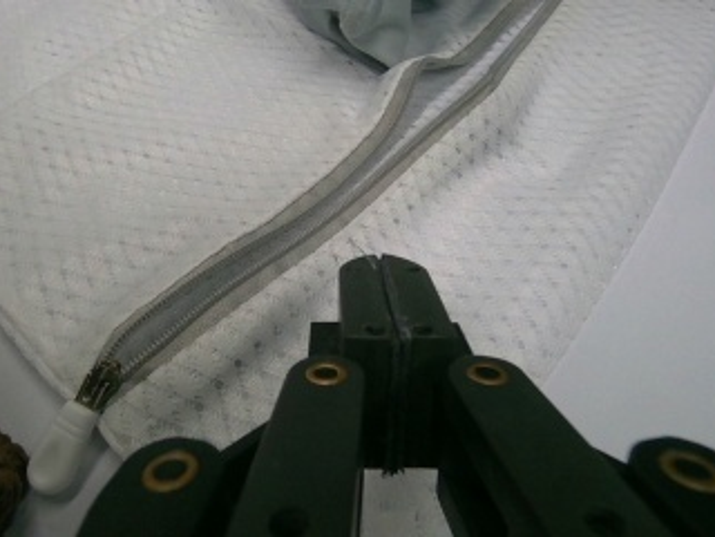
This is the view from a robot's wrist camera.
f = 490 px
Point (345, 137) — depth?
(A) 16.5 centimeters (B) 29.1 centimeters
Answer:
(A) 16.5 centimeters
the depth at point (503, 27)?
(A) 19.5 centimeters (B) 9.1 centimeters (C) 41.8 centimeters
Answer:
(A) 19.5 centimeters
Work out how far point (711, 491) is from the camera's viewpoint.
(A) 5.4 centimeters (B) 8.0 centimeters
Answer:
(A) 5.4 centimeters
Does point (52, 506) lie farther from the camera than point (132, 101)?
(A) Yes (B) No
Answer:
(B) No
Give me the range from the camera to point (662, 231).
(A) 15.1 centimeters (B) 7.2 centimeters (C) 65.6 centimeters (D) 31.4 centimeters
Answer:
(A) 15.1 centimeters
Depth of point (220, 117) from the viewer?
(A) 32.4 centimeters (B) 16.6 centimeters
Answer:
(B) 16.6 centimeters
